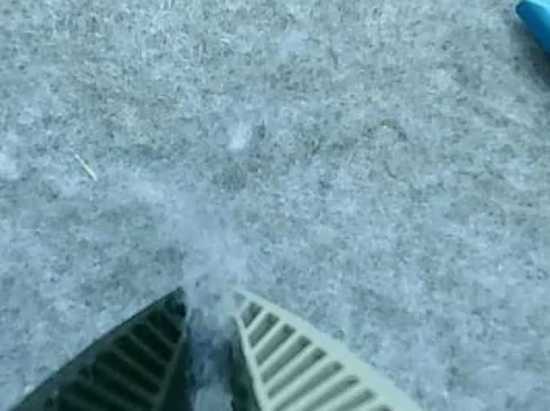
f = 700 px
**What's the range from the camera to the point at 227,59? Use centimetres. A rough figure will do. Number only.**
13

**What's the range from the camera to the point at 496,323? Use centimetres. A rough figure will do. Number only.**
13

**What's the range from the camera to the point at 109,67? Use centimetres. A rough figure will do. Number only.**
13

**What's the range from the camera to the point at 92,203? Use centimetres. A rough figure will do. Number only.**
13

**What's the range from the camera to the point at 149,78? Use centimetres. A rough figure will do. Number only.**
13

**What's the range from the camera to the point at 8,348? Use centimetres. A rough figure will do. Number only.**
13

